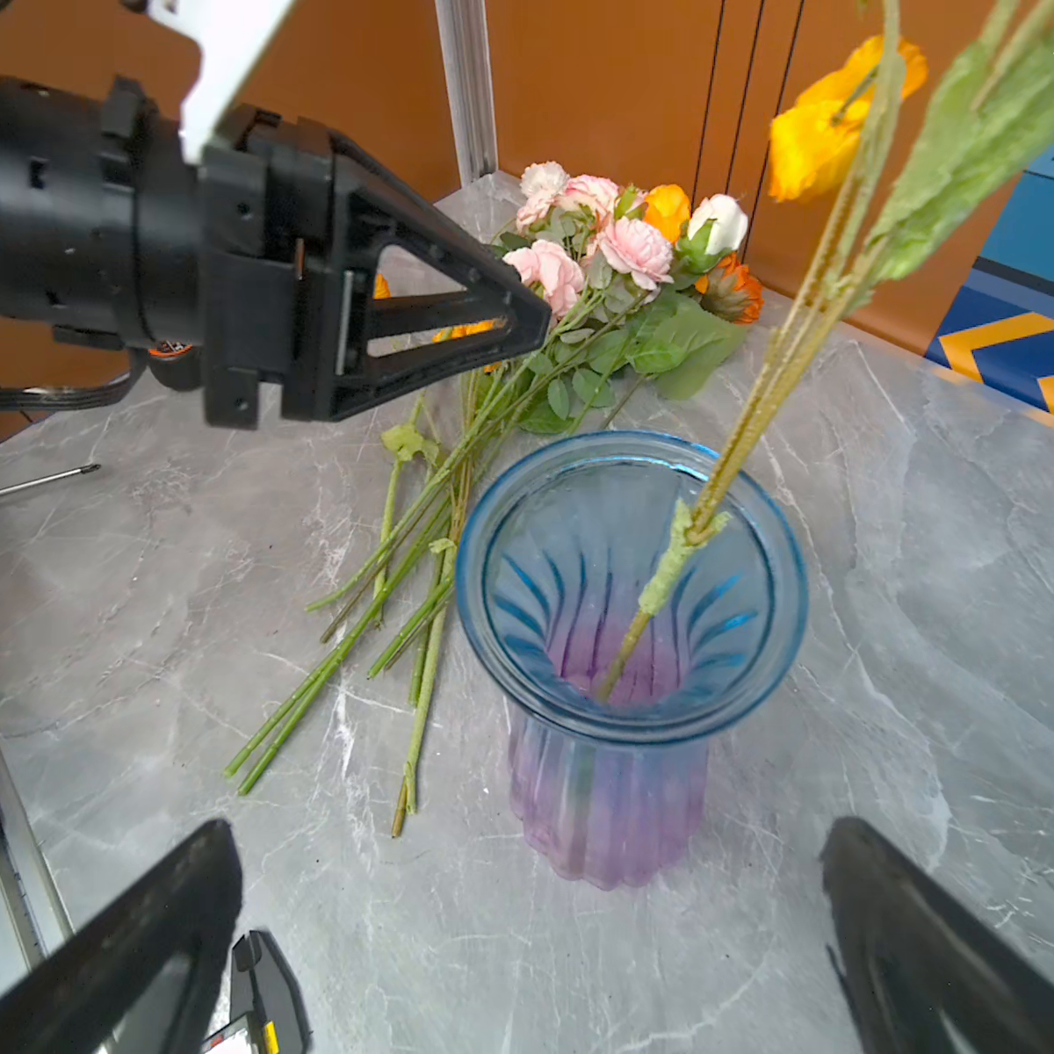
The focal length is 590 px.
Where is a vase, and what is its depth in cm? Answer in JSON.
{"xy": [565, 539], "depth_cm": 21.1}
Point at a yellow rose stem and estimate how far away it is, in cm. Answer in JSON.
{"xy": [846, 287], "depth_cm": 15.0}
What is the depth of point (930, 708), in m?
0.359
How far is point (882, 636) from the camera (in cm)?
38.8
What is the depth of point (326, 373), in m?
0.168
